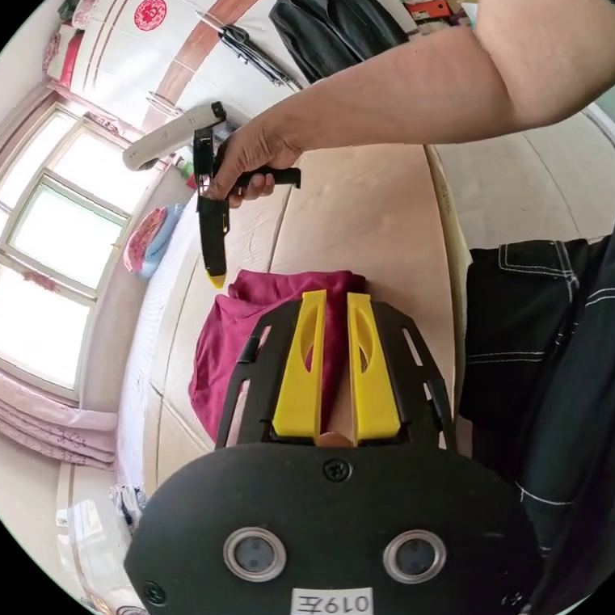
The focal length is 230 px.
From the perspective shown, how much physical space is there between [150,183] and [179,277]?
4.047 meters

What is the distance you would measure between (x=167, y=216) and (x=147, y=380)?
239.2 centimetres

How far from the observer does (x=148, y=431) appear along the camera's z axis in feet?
3.421

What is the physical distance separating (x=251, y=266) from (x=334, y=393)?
1.398 feet

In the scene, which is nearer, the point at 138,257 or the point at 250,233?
the point at 250,233

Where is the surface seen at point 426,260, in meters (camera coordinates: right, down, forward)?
(0.160, -0.063, 0.277)

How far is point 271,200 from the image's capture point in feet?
2.227

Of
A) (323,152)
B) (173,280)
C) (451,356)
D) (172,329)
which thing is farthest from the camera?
(173,280)

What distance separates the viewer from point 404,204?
0.324 meters

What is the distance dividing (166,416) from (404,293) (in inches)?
41.09

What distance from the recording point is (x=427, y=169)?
1.018 feet

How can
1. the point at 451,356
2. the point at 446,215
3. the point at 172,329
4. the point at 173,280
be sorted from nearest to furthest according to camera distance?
the point at 451,356, the point at 446,215, the point at 172,329, the point at 173,280

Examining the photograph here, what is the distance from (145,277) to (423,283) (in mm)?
3764

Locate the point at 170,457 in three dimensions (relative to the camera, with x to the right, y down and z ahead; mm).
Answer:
(-555, 595, 709)

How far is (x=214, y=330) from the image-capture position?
0.590 meters

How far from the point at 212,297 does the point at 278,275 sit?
0.421 meters

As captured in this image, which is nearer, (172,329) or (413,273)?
(413,273)

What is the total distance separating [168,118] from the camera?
8.051 ft

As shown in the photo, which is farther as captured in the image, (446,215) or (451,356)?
(446,215)

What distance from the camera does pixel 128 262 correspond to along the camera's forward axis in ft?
8.482

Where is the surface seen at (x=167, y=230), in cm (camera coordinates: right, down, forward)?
(-194.2, -101.4, 272.0)

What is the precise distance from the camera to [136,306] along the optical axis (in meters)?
3.089

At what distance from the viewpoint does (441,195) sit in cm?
28.8
